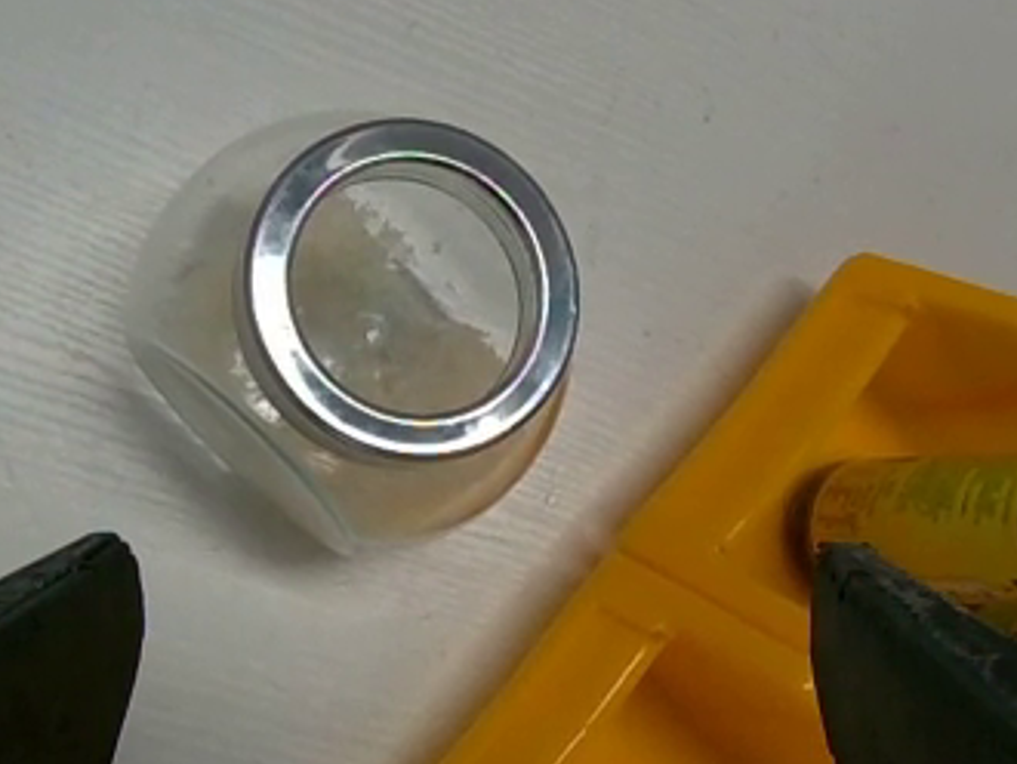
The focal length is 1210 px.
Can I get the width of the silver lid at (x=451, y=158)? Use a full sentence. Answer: The silver lid at (x=451, y=158) is roughly 68 mm across.
